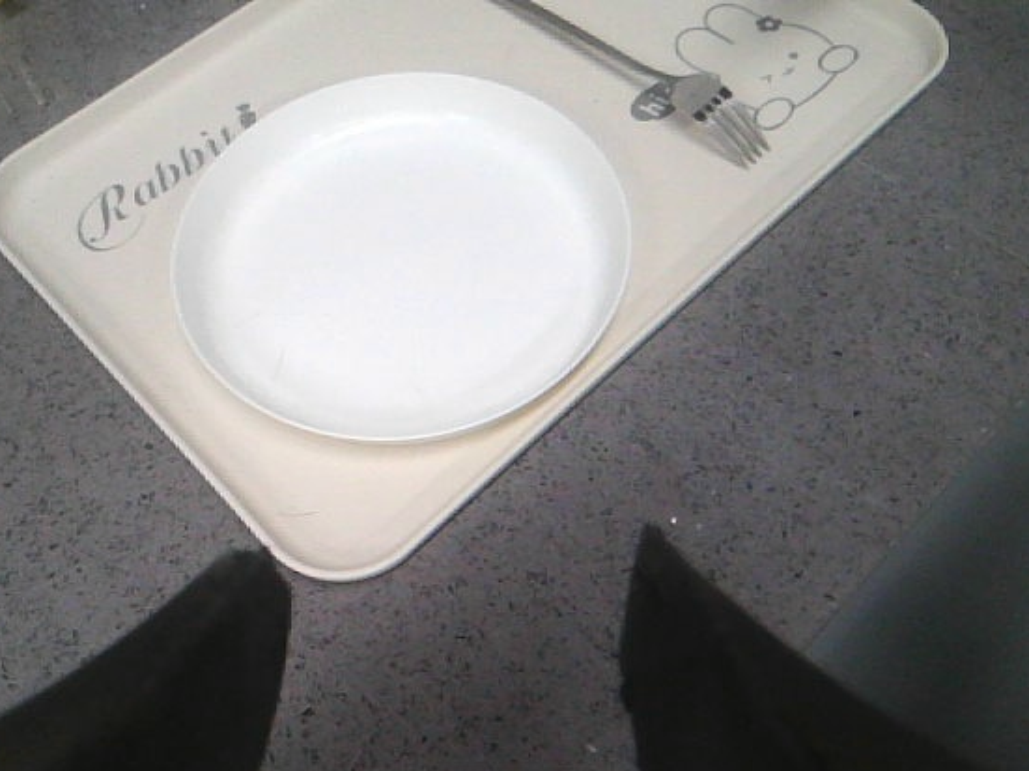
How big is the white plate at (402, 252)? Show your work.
Physical span ≈ 18.3 cm
Edge pixels: (172, 256), (628, 256)
Apparent span = 628 − 172 = 456 px
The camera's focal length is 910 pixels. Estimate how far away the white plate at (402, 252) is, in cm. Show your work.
Depth = focal length × physical span / apparent span = 910 × 18.3 / 456 = 36.5 cm
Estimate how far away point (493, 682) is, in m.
0.302
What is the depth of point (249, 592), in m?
0.105
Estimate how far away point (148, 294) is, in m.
0.387
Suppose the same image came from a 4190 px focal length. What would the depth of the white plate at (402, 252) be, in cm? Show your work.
Depth = focal length × physical span / apparent span = 4190 × 18.3 / 456 = 168.2 cm
